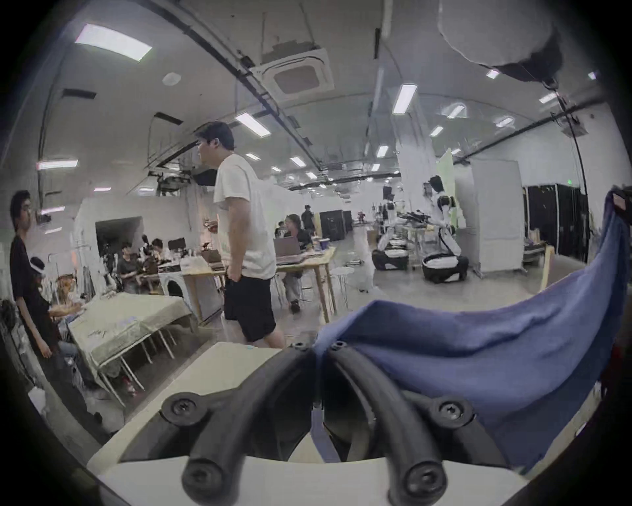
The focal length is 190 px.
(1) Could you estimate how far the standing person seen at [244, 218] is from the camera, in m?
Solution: Somewhere near 0.793 m.
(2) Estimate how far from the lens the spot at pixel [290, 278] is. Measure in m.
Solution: I'd estimate 2.339 m.
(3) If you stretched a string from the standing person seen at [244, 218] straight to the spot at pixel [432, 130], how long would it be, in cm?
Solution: Just about 773.2 cm.
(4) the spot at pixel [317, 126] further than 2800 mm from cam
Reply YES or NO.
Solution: YES.
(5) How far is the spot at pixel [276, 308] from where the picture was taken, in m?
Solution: The depth is 2.465 m.
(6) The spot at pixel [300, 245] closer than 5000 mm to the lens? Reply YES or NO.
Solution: YES.
